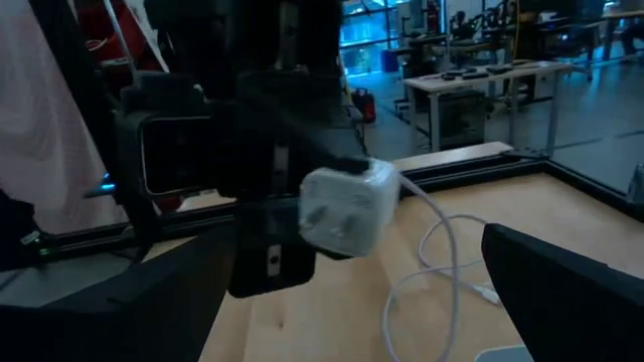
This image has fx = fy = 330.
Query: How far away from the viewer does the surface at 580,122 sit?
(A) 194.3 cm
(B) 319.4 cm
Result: B
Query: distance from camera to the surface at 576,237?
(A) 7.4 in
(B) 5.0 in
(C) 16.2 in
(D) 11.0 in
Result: C
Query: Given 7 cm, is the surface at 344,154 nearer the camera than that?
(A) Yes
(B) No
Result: B
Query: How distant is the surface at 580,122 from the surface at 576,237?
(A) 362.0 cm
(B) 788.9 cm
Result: A
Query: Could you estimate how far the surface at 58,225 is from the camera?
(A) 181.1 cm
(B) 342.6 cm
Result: A
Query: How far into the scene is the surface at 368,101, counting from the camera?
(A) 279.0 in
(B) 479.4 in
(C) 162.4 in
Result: C
